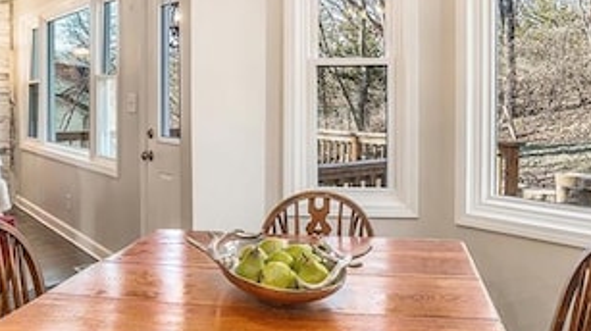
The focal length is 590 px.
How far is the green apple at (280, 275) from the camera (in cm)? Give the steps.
Opposite edges: (260, 278), (297, 278)
Actual span ~ 8.8 cm
Span in pixels = 297 - 260 = 37 px
Distance = focal length * actual span / span in pixels = 590 * 8.8 / 37 = 140.3 cm
